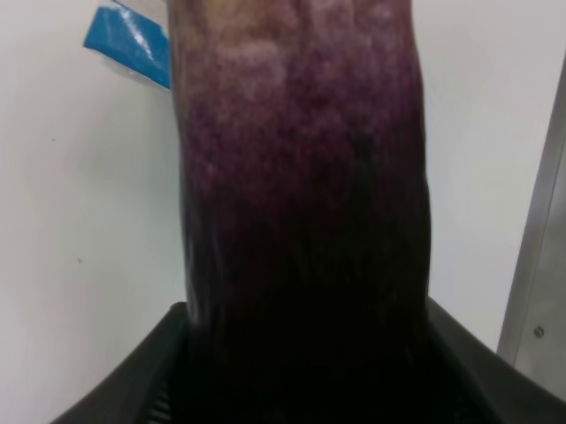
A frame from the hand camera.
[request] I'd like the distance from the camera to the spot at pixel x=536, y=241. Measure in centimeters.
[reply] It's 51.9 cm away.
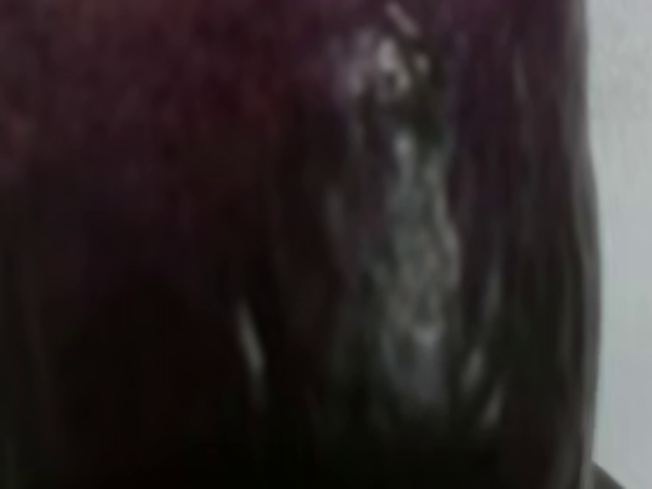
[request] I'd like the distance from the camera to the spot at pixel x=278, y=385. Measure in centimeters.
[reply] It's 7.9 cm away.
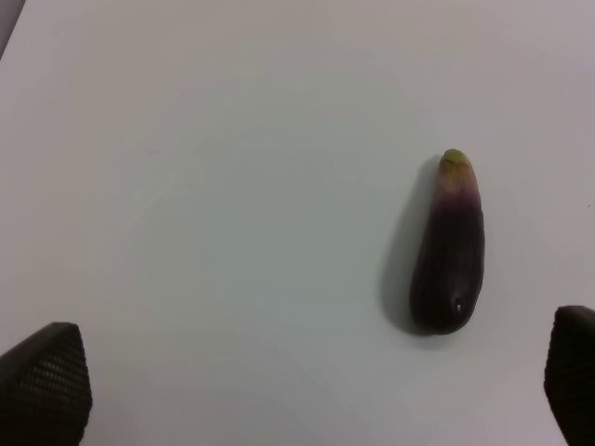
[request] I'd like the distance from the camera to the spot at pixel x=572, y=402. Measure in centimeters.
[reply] It's 11.1 cm away.
